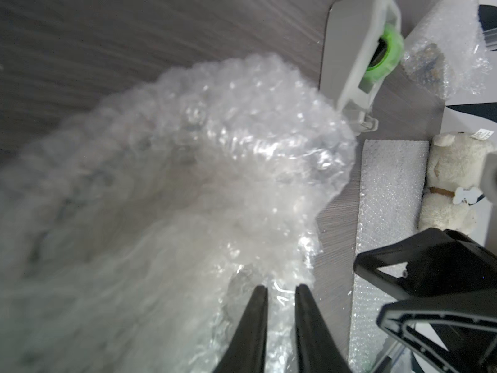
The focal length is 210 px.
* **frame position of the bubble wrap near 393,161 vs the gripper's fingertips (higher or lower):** higher
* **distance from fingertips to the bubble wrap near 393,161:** 13 in
